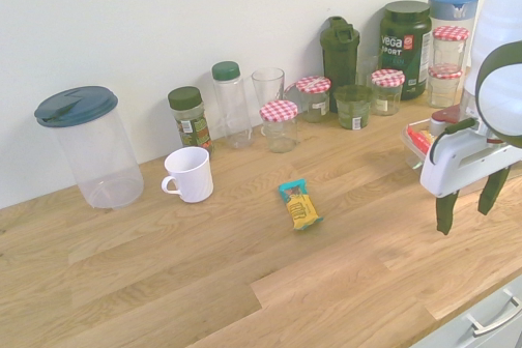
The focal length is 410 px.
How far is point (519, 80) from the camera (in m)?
0.352
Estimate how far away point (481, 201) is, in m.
0.645
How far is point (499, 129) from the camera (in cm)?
38.6
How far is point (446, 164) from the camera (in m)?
0.499
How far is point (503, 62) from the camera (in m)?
0.364
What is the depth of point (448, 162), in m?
0.499
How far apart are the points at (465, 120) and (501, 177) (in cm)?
14.3
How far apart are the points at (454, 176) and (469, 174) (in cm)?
3.2
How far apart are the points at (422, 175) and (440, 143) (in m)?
0.057
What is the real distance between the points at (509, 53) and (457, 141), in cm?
15.4
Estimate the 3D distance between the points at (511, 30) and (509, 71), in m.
0.105
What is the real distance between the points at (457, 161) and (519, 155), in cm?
14.0
